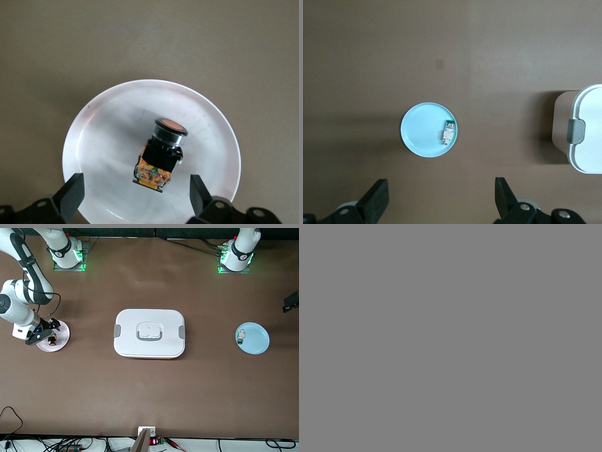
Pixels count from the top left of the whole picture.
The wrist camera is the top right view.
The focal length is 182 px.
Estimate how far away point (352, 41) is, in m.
0.558
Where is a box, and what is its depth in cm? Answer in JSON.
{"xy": [585, 135], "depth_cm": 46.1}
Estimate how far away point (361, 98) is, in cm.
58.6
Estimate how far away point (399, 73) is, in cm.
57.6
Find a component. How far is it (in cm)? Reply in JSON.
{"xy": [448, 132], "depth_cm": 57.4}
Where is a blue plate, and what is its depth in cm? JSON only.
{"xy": [420, 132], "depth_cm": 60.4}
